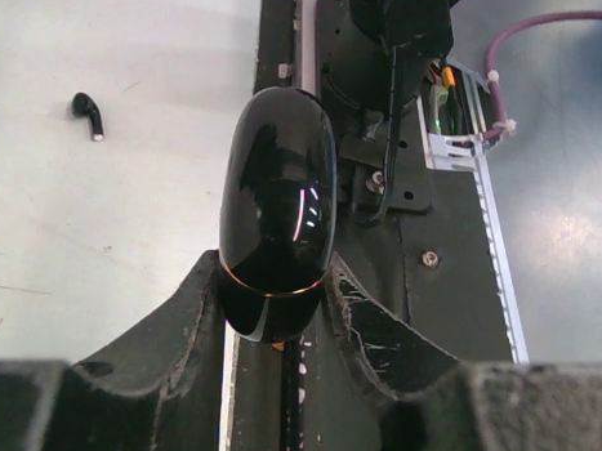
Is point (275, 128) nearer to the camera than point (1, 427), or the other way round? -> point (1, 427)
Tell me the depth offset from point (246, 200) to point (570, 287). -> 0.237 m
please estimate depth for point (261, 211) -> 0.105 m
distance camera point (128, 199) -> 0.313 m
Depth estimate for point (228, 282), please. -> 0.111 m
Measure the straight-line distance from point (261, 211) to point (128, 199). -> 0.227 m
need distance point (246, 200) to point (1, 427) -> 0.077 m
